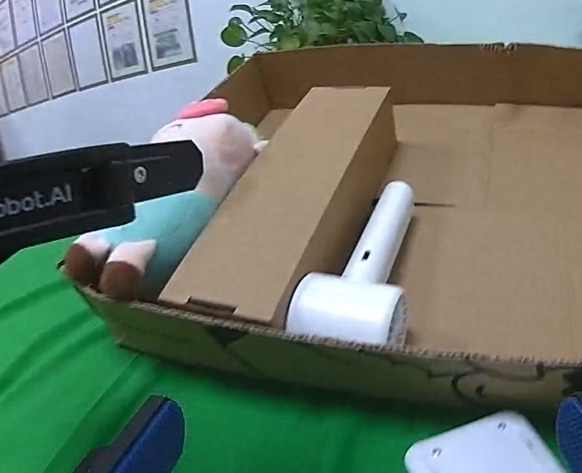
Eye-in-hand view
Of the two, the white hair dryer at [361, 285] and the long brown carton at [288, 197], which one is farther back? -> The long brown carton.
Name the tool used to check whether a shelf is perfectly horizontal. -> A spirit level
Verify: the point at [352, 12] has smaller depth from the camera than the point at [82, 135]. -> Yes.
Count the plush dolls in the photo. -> There is one plush doll.
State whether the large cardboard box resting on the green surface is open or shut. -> Open at the top
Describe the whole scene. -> A shallow cardboard box sits on a green surface, holding a plush doll, a long brown carton and a white hair dryer. Parts of a gripper show at the edges of the view. Behind the box are a leafy green plant and a wall with framed papers.
